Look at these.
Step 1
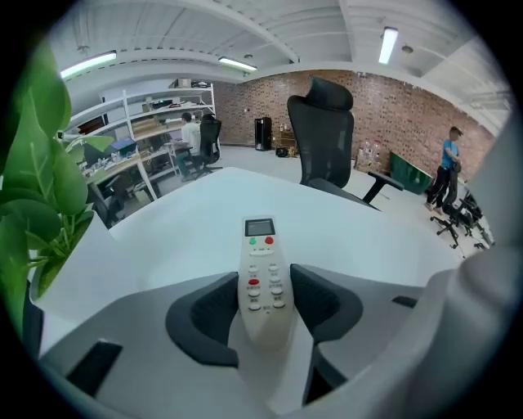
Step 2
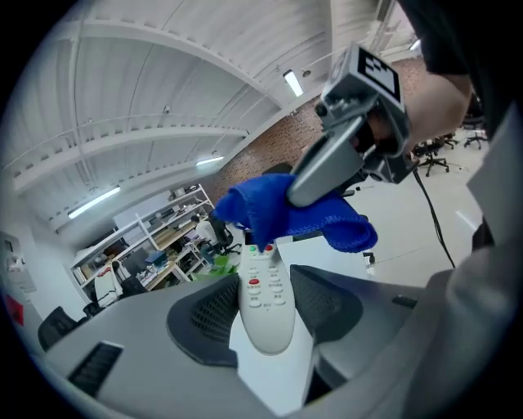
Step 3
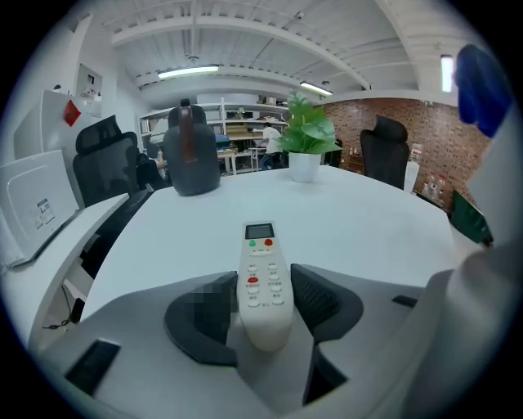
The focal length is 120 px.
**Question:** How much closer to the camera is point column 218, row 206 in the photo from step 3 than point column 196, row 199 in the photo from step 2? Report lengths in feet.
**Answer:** 11.7

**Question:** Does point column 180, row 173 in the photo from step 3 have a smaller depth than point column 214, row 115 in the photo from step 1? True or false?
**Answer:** True

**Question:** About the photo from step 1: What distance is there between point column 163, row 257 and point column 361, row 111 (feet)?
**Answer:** 13.4

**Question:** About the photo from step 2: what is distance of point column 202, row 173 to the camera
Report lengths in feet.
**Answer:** 14.0

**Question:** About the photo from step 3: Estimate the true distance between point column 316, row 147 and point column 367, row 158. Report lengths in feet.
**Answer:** 2.4

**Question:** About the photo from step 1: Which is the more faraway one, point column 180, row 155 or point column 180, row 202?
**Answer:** point column 180, row 155

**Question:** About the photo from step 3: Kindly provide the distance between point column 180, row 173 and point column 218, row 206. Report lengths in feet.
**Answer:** 0.4

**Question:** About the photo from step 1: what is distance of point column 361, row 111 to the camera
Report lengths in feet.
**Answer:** 7.0

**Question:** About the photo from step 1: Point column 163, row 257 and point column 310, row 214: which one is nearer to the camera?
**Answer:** point column 163, row 257

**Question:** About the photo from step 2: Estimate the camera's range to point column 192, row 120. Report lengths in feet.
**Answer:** 6.6

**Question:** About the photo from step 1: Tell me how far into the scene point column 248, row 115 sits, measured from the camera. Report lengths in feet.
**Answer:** 12.4

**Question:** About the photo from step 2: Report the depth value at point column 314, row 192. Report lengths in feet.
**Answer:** 0.4

